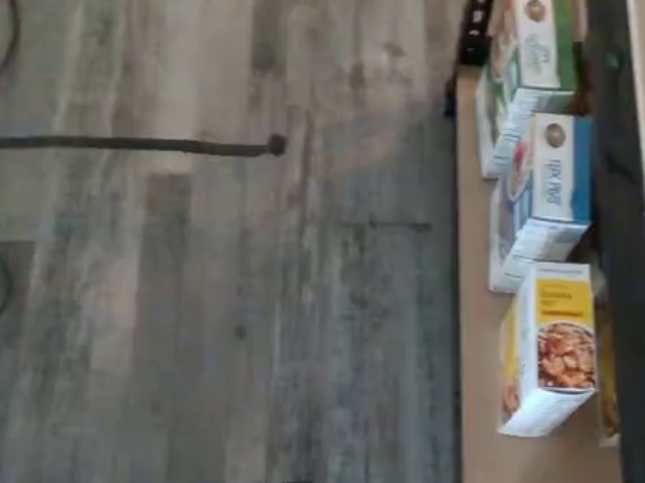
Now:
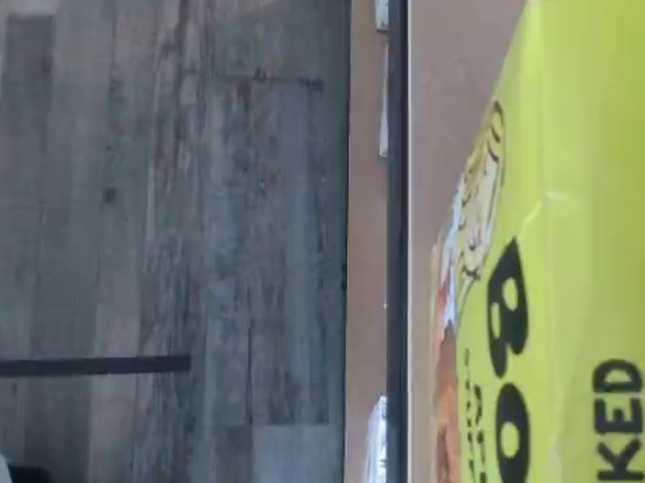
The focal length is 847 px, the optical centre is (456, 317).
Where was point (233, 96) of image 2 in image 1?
[350, 240]
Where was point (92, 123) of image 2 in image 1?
[224, 268]
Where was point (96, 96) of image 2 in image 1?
[228, 244]
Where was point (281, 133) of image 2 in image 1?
[393, 272]
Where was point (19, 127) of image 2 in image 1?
[159, 273]
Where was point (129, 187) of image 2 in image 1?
[257, 324]
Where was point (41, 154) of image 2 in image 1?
[179, 297]
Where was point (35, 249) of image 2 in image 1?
[172, 383]
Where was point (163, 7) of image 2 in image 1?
[286, 165]
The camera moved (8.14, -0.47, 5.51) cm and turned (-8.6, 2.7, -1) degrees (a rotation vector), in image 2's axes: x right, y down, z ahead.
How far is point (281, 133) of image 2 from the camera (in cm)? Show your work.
Same point in image 1: (393, 272)
Lens distortion: small
Corrected for the turn = (393, 272) rotated by (8.6, -2.7, 1) degrees = (353, 140)
Disparity in x = 353 − 281 = 72 px
Pixels from centre = 353 − 456 = -103 px
Depth = (focal length × move right − pixels from centre × move ahead) ÷ disparity = (847 × 8.14 − (-103) × 5.51) ÷ 72 = (6894.58 − (-567.53)) ÷ 72 = 7462.11 ÷ 72 = 103.6 cm
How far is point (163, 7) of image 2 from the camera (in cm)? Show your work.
Same point in image 1: (286, 165)
Lens distortion: small
Corrected for the turn = (286, 165) rotated by (8.6, -2.7, 1) degrees = (240, 23)
Disparity in x = 240 − 163 = 77 px
Pixels from centre = 240 − 456 = -216 px
Depth = (focal length × move right − pixels from centre × move ahead) ÷ disparity = (847 × 8.14 − (-216) × 5.51) ÷ 77 = (6894.58 − (-1190.16)) ÷ 77 = 8084.74 ÷ 77 = 105.0 cm
